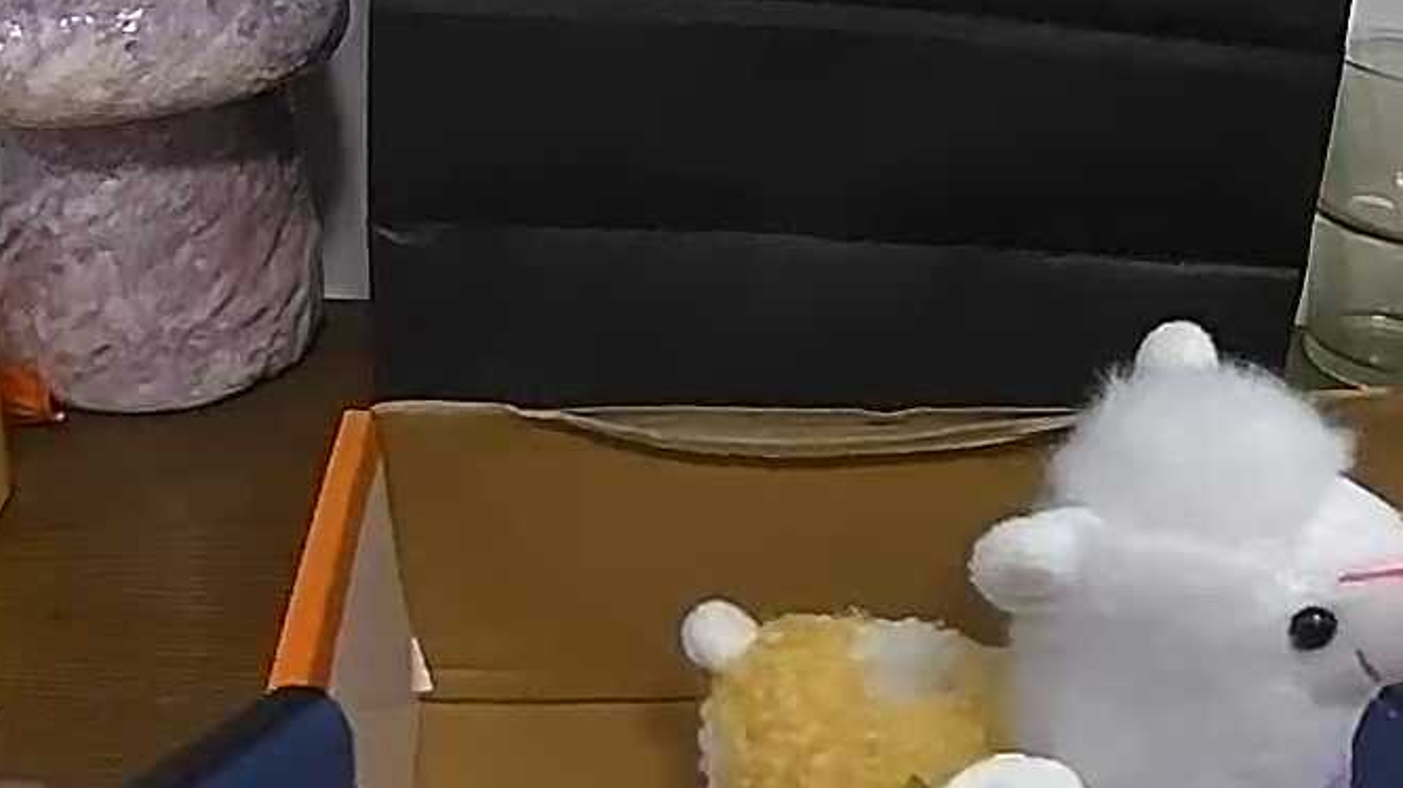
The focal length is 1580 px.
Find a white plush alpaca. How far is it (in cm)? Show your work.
Location: (1208, 597)
Edge pixels: (1078, 773), (1349, 445)
Size in pixels = sqrt((1349 - 1078)^2 + (773 - 445)^2) = 425 px
Physical size ≈ 6.0 cm
Distance = focal length * physical size / size in pixels = 1580 * 6.0 / 425 = 22.3 cm
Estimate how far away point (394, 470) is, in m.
0.30
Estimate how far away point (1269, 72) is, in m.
0.40
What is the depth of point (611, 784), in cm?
30.7
